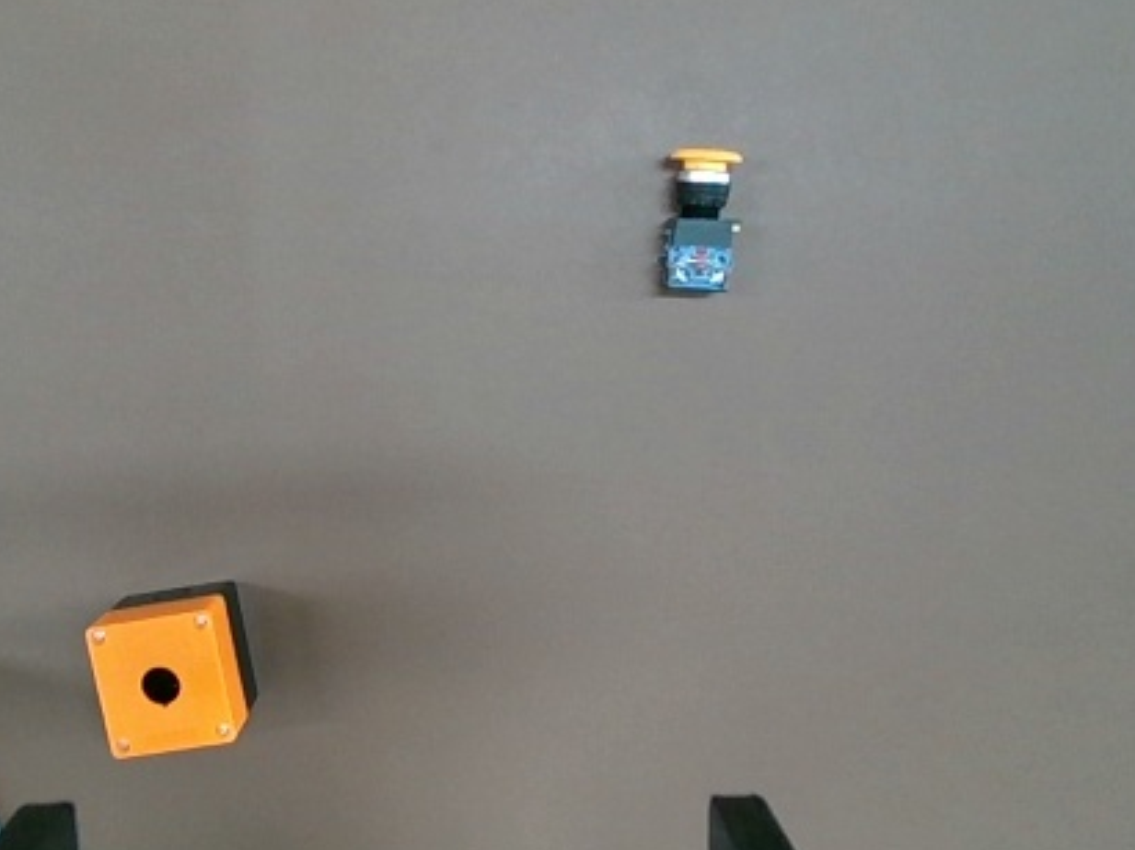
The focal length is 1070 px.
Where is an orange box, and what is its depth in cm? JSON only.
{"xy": [172, 671], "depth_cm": 58.8}
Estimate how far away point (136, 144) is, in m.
0.611
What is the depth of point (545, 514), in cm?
63.5
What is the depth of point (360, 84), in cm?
60.5
